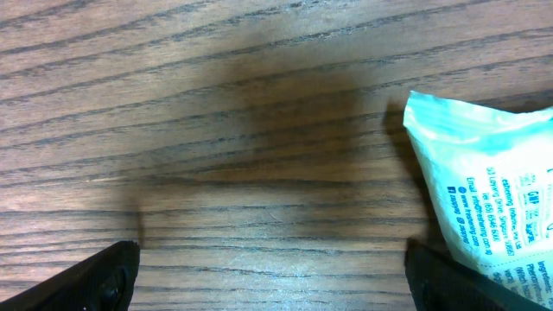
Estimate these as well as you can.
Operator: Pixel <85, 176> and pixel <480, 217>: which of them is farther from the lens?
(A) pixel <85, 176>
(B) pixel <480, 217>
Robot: (A)
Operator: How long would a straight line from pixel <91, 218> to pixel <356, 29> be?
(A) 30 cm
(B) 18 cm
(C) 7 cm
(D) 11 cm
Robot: (D)
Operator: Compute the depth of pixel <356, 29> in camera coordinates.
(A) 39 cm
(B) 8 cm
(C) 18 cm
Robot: (B)
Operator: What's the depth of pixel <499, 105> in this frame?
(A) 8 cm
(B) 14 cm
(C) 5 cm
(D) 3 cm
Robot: (A)
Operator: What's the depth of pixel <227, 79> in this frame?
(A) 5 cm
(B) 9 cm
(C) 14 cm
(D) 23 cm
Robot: (B)
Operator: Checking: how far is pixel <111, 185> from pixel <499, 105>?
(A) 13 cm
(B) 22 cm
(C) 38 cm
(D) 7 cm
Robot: (A)
